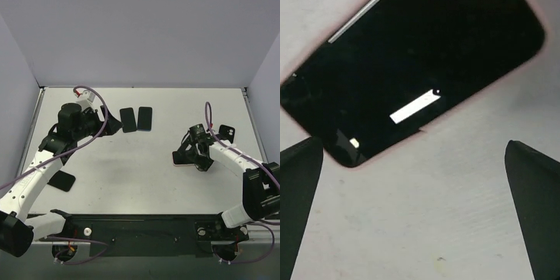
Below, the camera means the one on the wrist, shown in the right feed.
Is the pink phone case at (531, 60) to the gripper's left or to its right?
right
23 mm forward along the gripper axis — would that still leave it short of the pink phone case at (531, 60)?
Yep
